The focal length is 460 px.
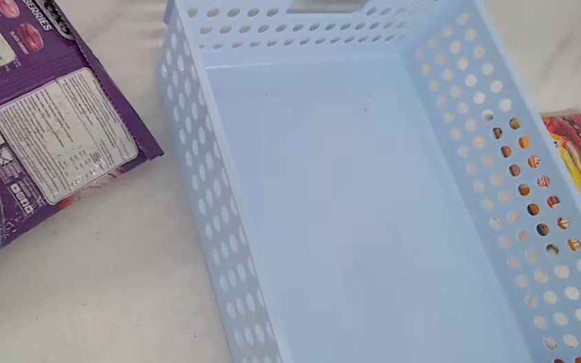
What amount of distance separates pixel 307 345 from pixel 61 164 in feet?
0.59

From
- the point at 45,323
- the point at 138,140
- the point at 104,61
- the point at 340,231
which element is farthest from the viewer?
the point at 340,231

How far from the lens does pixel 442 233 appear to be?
1.273 feet

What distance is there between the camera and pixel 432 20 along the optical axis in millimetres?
389

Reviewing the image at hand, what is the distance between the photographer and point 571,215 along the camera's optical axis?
1.099 feet

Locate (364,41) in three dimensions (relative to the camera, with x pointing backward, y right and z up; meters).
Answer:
(-0.385, 0.057, 0.105)

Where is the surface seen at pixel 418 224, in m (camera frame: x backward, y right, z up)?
(-0.379, 0.096, -0.031)

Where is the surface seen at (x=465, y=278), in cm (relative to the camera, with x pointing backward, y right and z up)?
(-38.3, 13.0, -6.9)

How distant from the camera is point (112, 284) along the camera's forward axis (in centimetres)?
24.9

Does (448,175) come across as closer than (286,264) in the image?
No

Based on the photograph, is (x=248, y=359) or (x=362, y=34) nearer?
(x=248, y=359)

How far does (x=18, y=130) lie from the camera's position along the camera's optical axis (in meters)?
0.23

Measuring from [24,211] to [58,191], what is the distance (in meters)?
0.02

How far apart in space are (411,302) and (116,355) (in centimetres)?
20.8

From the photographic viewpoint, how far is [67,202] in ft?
0.78

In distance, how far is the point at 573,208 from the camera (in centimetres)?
33.3

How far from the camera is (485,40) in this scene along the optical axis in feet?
1.18

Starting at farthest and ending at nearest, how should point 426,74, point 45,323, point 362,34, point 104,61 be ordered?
point 426,74, point 362,34, point 104,61, point 45,323

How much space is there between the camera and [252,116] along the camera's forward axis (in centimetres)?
33.0

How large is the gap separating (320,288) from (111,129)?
16.5 cm

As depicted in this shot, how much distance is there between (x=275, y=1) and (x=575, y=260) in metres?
0.25

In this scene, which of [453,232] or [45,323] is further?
[453,232]

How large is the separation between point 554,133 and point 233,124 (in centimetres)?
31.2
